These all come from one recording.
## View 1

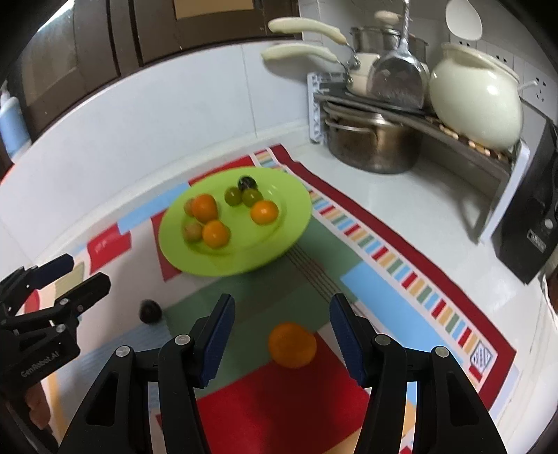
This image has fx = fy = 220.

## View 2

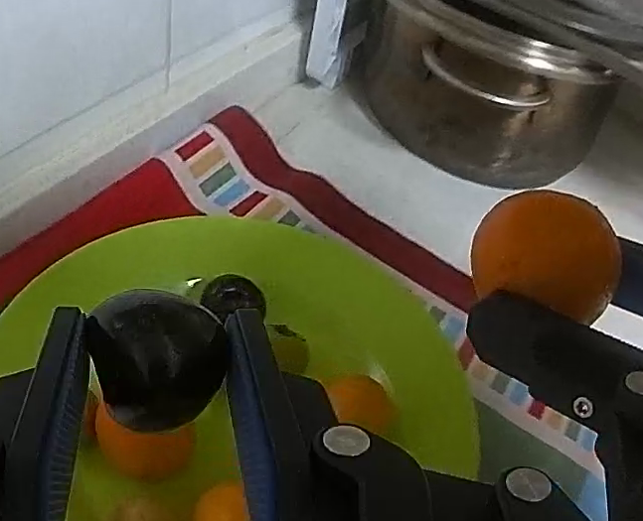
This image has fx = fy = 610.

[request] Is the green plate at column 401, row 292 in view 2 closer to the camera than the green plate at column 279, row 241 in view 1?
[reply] No.
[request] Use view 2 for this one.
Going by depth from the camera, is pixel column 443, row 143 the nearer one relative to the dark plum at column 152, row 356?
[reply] No.
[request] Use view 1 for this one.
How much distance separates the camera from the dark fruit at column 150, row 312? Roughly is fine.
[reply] 192 mm.
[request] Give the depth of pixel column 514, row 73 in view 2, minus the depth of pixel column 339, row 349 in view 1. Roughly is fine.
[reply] 164 mm.
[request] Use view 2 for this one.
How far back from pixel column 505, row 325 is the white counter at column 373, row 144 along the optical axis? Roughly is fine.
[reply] 284 mm.
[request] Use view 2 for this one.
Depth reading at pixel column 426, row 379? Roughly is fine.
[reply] 284 mm.
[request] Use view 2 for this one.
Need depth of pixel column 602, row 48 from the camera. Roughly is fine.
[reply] 313 mm.
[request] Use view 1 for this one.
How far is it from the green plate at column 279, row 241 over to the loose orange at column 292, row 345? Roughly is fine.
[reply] 126 mm.
